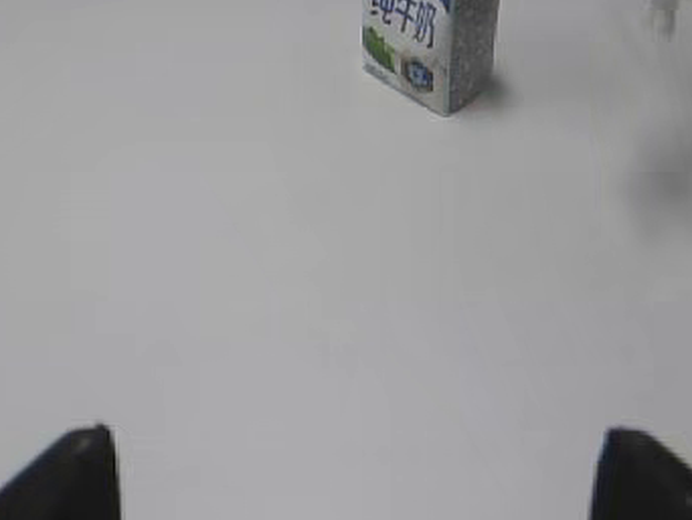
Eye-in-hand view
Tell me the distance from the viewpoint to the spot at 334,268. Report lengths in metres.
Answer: I'd say 0.466 metres.
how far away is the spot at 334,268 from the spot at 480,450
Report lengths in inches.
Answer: Roughly 4.5 inches in a straight line.
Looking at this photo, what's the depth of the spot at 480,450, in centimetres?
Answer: Close to 39.8 centimetres.
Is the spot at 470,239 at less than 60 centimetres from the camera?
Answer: yes
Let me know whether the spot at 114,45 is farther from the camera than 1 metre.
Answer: no
